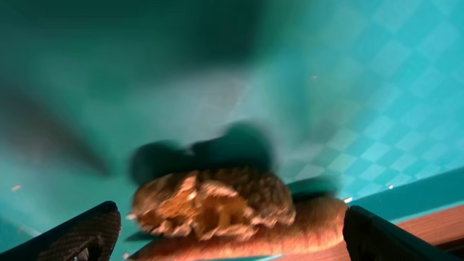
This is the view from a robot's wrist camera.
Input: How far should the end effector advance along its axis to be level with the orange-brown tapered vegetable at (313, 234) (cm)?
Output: 1.2
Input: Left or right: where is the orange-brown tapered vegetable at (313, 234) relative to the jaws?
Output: right
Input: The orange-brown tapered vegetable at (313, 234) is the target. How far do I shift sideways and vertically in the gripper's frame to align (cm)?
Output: right 4.1, down 2.5
